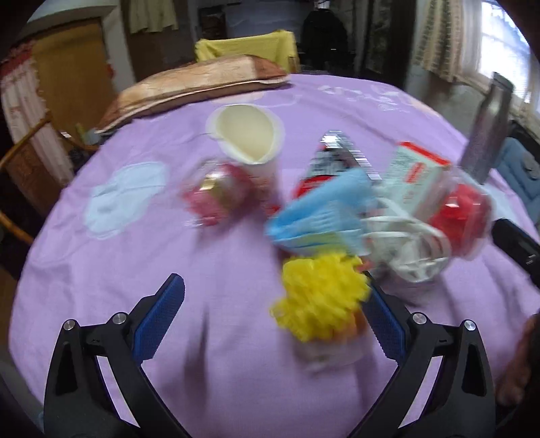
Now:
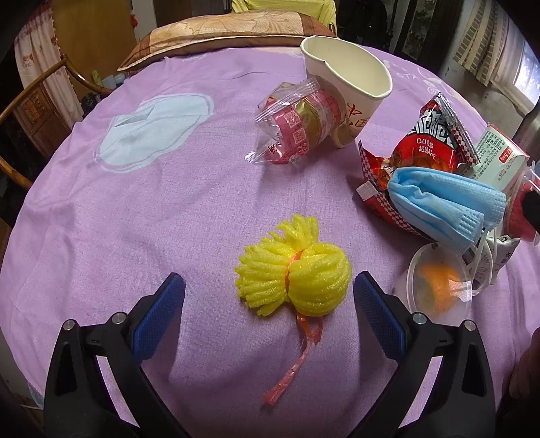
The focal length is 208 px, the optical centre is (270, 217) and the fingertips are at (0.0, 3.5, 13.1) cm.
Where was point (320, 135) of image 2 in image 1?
[234, 198]
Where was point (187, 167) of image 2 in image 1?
[145, 234]
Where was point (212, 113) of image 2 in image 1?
[164, 183]
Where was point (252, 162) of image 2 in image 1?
[191, 227]
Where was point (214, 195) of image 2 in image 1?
[164, 256]
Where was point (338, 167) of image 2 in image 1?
[257, 220]
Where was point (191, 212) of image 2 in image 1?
[150, 269]
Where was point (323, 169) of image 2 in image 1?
[245, 224]
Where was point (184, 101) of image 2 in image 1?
[145, 171]
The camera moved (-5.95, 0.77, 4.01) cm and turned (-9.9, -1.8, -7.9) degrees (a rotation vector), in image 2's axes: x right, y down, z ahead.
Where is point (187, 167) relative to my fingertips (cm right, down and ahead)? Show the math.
In image 1: (145, 234)
Lens distortion: too large to triangulate
Depth: about 16.1 cm
Right of the camera: about -7.0 cm
Down from the camera: about -4.1 cm
Offset = (right, down, depth) - fingertips = (-7.0, -4.1, 16.1) - (0.0, 3.5, 13.1) = (-7.0, -7.6, 3.0) cm
Between the fingers? no
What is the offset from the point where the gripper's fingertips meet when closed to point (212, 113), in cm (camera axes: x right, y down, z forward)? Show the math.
In image 1: (164, 183)
Lens distortion: too large to triangulate
Depth: about 20.5 cm
Right of the camera: about -6.4 cm
Down from the camera: about -11.6 cm
Offset = (right, down, depth) - fingertips = (-6.4, -11.6, 20.5) - (0.0, 3.5, 13.1) = (-6.4, -15.1, 7.4) cm
Between the fingers? no
